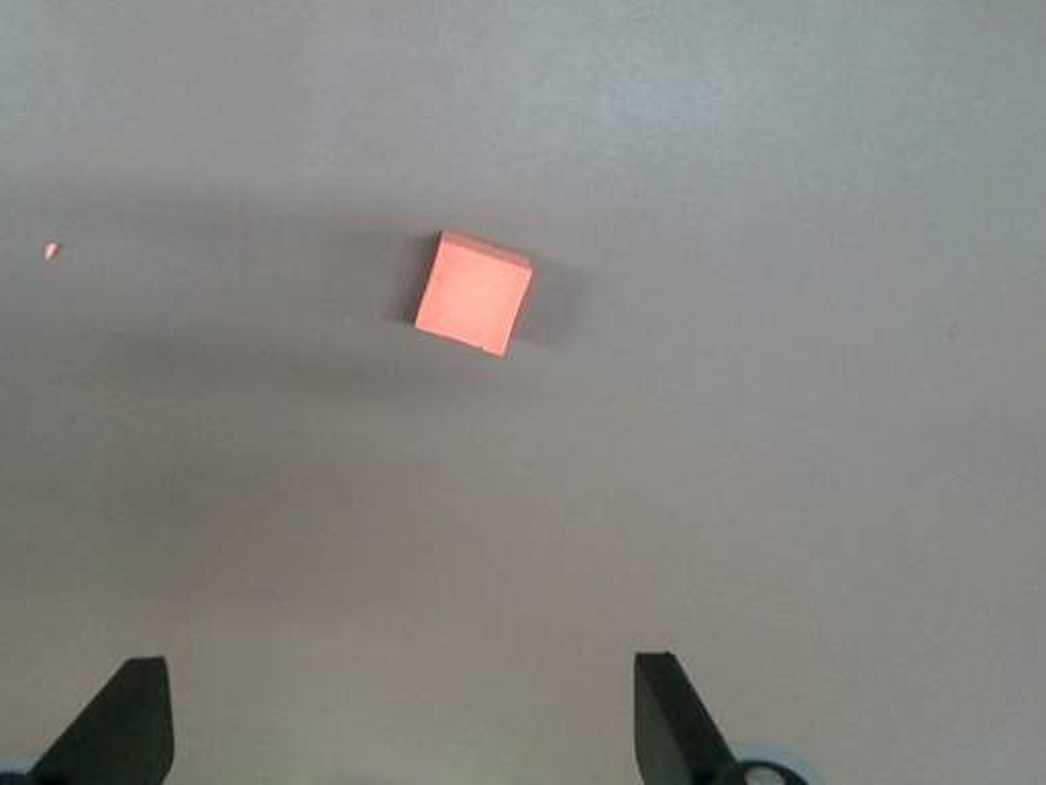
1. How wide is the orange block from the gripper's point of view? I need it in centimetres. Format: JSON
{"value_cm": 6.3}
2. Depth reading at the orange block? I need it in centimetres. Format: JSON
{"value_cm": 51.6}
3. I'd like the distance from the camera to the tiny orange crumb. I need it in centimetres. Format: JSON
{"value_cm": 58.2}
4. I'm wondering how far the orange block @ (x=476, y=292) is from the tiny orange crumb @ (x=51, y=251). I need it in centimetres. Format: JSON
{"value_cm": 32.2}
